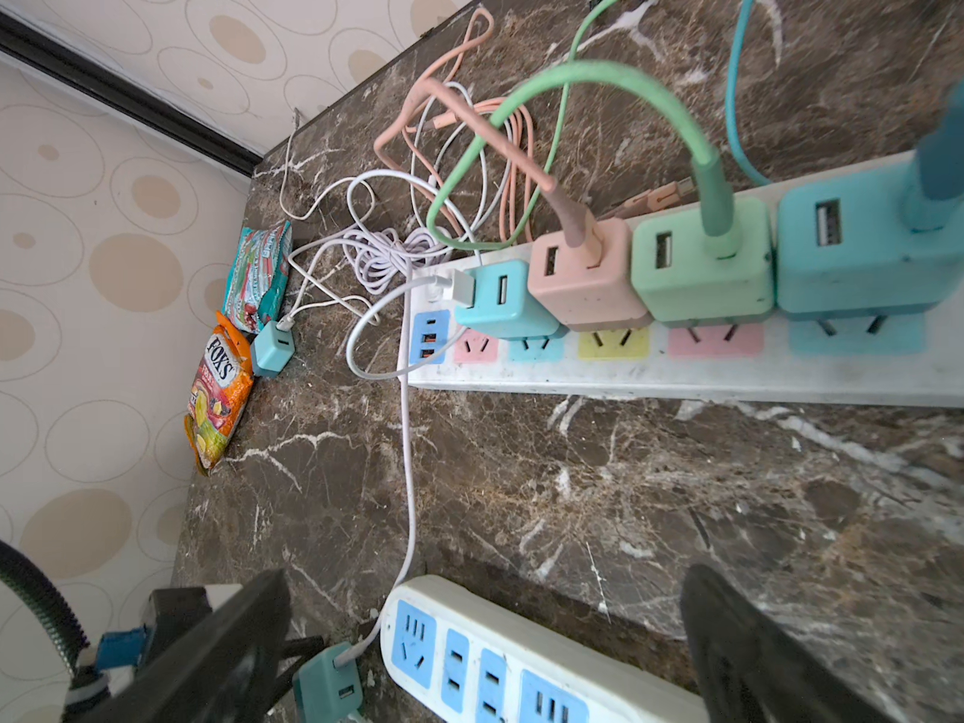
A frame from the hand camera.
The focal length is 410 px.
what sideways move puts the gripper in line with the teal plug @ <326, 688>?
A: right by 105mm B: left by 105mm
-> B
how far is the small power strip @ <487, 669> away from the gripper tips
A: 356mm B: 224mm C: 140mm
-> C
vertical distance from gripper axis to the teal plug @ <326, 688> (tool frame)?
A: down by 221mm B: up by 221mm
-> A
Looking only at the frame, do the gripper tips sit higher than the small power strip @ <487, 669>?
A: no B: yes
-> B
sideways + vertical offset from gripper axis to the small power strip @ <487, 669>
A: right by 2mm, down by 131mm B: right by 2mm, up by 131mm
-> A
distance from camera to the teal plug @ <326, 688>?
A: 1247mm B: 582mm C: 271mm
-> C
